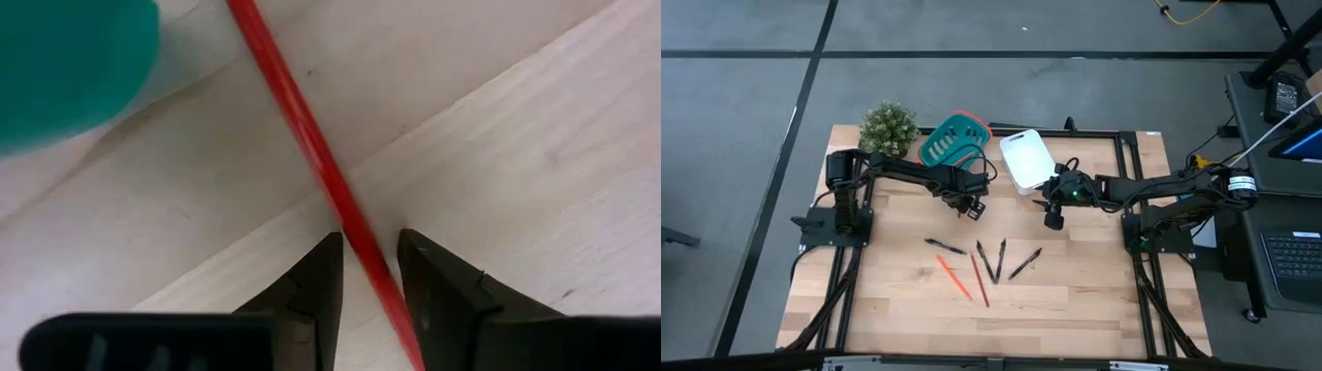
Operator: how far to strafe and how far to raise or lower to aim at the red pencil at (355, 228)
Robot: Left by 0.004 m, up by 0.013 m
